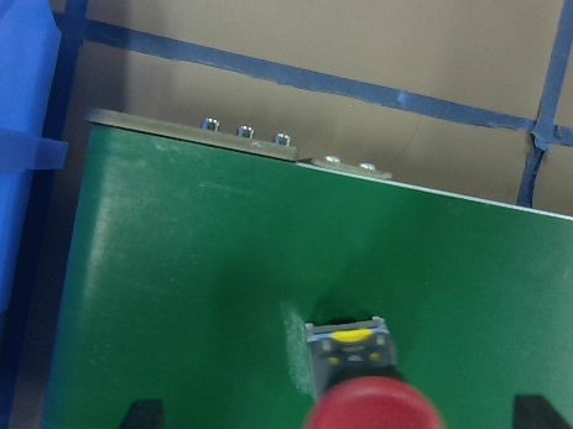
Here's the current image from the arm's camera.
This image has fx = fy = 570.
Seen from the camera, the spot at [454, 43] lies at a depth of 29.7 centimetres.
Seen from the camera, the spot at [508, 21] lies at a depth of 29.9 centimetres.
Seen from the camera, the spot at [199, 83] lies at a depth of 28.6 centimetres.
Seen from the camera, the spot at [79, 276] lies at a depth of 21.5 centimetres.
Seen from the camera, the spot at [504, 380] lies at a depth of 23.7 centimetres.
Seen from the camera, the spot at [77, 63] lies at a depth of 27.7 centimetres.
